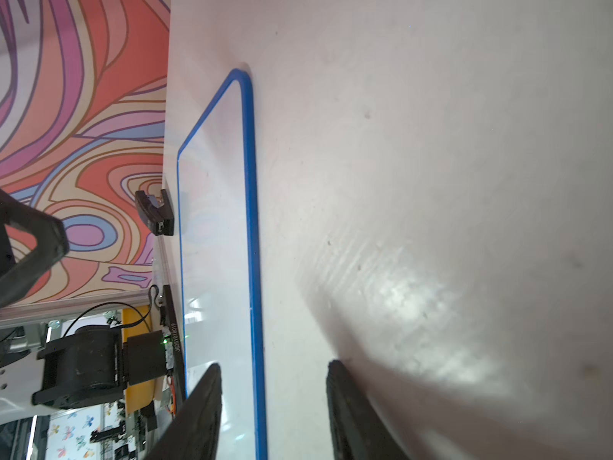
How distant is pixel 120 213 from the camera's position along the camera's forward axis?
1.752 feet

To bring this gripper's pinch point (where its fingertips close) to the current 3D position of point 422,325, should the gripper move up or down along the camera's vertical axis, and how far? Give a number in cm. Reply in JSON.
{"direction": "up", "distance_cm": 2.6}

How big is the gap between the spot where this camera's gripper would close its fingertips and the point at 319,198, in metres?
0.065

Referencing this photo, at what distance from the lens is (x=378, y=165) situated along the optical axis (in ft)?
0.267

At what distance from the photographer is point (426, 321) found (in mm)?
74

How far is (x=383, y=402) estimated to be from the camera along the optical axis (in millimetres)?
87

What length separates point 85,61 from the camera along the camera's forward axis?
37.1 cm

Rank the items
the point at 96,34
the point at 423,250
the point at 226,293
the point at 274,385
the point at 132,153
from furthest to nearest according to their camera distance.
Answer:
the point at 132,153
the point at 96,34
the point at 226,293
the point at 274,385
the point at 423,250

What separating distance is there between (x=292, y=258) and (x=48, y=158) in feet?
1.838

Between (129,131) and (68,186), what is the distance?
162mm

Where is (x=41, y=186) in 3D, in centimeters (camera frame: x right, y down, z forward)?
(-50.1, -7.7, 43.3)

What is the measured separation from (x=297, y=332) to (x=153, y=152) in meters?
0.518

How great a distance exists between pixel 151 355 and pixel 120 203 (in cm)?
33.4

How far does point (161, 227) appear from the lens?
0.371m

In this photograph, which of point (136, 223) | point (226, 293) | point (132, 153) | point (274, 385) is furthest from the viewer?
point (136, 223)

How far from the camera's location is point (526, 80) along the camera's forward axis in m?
0.055

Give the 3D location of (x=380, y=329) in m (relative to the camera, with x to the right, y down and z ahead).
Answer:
(0.023, 0.030, 0.086)

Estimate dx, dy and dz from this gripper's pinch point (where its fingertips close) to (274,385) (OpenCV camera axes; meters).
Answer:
(-0.008, 0.030, 0.048)

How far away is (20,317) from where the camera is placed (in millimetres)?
521

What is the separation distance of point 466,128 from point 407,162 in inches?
0.59

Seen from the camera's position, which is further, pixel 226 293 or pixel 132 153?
pixel 132 153

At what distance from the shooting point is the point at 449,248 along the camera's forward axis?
0.068 metres

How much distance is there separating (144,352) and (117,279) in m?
0.383

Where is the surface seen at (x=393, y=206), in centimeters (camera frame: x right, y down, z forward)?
(2.5, -0.6, 7.9)

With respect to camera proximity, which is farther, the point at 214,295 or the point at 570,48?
the point at 214,295

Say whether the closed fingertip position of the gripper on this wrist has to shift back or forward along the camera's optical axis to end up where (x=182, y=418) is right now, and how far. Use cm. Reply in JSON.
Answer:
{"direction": "back", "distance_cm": 3.0}

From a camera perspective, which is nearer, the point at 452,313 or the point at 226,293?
the point at 452,313
